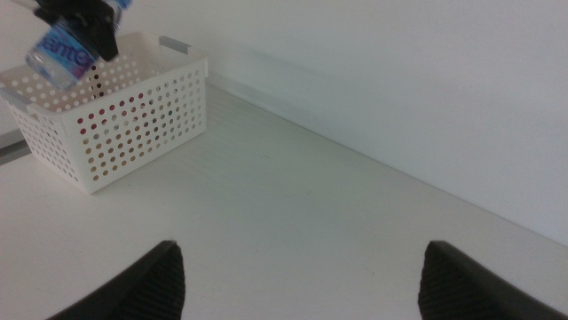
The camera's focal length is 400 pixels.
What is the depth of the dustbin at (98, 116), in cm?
60.7
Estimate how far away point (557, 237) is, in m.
0.539
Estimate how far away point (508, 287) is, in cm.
8.9
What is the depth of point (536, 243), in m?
0.543
